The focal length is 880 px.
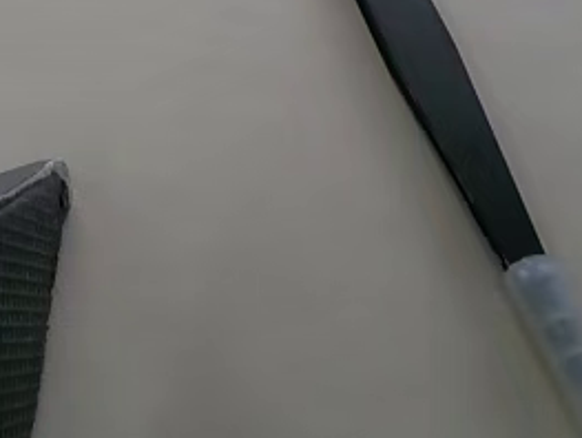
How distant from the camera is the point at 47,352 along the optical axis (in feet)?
0.313

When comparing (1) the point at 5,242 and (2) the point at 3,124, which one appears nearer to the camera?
(1) the point at 5,242

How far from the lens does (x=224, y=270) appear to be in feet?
0.323

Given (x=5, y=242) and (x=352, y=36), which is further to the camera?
(x=352, y=36)

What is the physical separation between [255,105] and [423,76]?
21 mm

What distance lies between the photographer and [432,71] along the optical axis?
0.107m

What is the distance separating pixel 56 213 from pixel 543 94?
2.39 inches

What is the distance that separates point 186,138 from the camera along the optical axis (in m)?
0.105

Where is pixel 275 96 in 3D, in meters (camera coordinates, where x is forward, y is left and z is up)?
(0.108, 0.002, 0.015)

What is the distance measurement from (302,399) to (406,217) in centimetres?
2.4

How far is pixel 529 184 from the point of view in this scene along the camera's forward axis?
103 mm

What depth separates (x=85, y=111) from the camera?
0.105 m

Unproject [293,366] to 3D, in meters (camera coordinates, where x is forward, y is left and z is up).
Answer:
(0.095, 0.000, -0.015)

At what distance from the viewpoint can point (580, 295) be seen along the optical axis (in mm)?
97

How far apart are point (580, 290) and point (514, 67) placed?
30mm

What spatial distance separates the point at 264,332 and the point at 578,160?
0.043m

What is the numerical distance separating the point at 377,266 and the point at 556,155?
0.086ft

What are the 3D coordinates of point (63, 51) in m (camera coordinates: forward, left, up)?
(0.109, 0.029, 0.021)

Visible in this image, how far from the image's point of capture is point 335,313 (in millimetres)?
97

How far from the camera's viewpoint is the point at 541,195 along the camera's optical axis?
0.102 m
